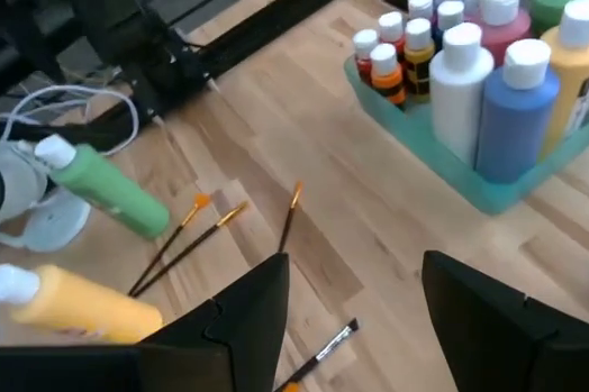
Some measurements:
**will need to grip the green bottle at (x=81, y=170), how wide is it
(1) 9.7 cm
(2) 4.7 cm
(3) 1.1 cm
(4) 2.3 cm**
2

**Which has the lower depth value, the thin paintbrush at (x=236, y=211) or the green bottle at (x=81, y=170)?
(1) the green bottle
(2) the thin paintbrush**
1

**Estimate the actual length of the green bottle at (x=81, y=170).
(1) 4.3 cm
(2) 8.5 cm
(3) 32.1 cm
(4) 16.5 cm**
4

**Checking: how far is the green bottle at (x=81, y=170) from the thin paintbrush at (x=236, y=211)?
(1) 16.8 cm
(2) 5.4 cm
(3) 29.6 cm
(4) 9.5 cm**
1

